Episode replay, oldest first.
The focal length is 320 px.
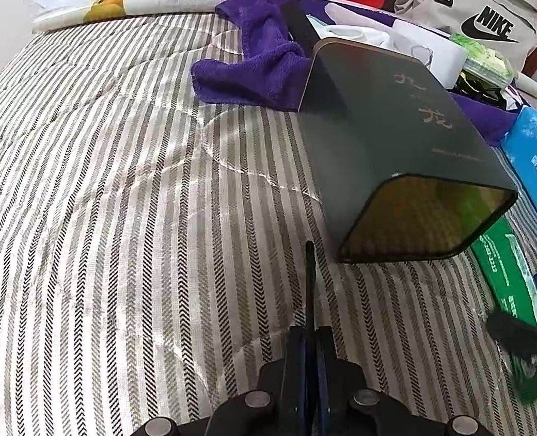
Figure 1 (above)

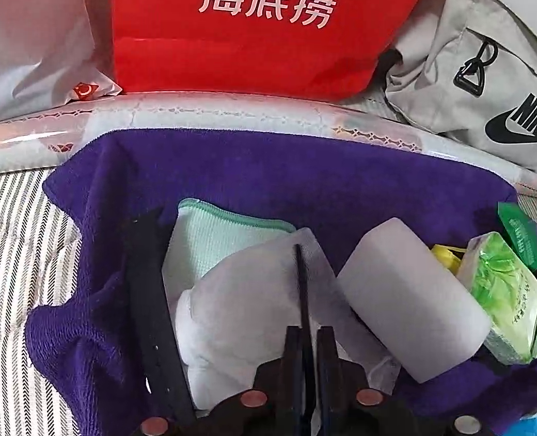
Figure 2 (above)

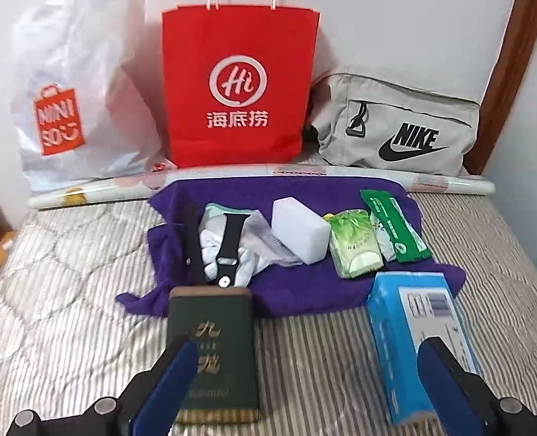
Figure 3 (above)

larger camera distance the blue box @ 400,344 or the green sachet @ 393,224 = green sachet
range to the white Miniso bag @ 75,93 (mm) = 358
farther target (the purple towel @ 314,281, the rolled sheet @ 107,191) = rolled sheet
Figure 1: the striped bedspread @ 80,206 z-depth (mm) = 146
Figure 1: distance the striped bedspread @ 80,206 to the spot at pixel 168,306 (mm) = 75
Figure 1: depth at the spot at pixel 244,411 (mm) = 71
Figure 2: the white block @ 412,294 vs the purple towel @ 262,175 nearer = white block
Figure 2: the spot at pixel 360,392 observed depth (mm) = 74
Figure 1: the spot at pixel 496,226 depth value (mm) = 172
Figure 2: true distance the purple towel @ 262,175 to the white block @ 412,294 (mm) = 110
